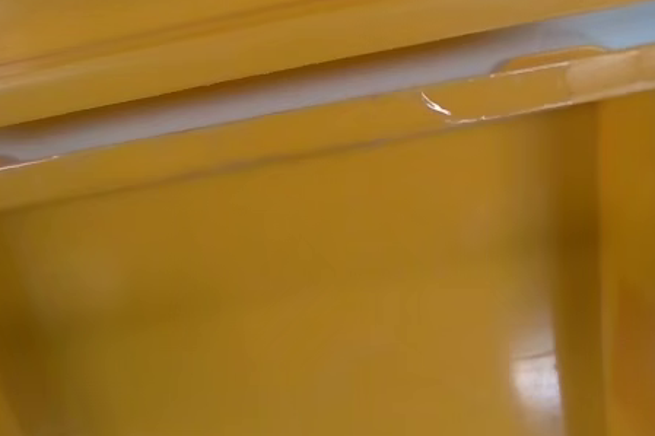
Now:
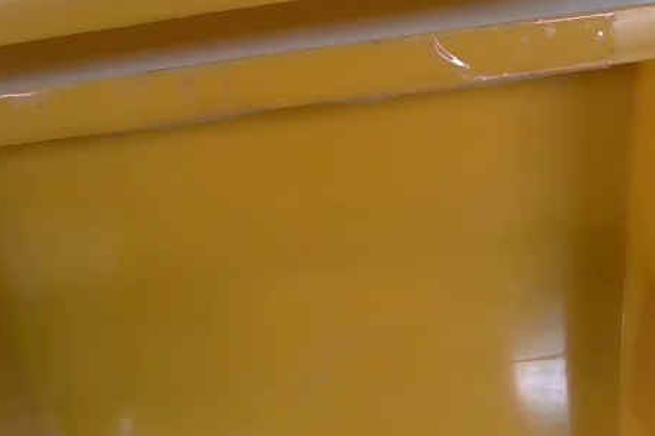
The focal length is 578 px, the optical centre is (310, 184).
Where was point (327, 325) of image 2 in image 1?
[338, 339]
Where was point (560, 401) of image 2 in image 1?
[553, 395]
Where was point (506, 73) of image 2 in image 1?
[483, 116]
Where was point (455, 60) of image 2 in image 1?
[438, 108]
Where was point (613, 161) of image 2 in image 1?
[583, 178]
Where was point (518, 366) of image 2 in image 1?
[512, 365]
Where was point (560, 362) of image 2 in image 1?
[550, 359]
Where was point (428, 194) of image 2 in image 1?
[421, 217]
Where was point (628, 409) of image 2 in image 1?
[613, 398]
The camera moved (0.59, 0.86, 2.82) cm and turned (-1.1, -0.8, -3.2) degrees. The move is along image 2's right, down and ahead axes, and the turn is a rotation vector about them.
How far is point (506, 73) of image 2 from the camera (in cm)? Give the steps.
In image 1: (483, 116)
Lens distortion: small
Without the rotation = (483, 116) rotated by (1.1, 0.8, 3.2) degrees = (496, 114)
Shift in y = 114 - 73 = 41 px
Pixels from centre = 114 - 184 = -70 px
Depth = (focal length * move down - pixels from centre * move ahead) / shift = (578 * 0.86 - (-70) * 2.82) / 41 = (497.08 - (-197.4)) / 41 = 694.48 / 41 = 16.9 cm
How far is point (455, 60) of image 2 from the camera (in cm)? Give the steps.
In image 1: (438, 108)
Lens distortion: small
Without the rotation = (438, 108) rotated by (1.1, 0.8, 3.2) degrees = (451, 104)
Shift in y = 104 - 60 = 44 px
Pixels from centre = 104 - 184 = -80 px
Depth = (focal length * move down - pixels from centre * move ahead) / shift = (578 * 0.86 - (-80) * 2.82) / 44 = (497.08 - (-225.6)) / 44 = 722.68 / 44 = 16.4 cm
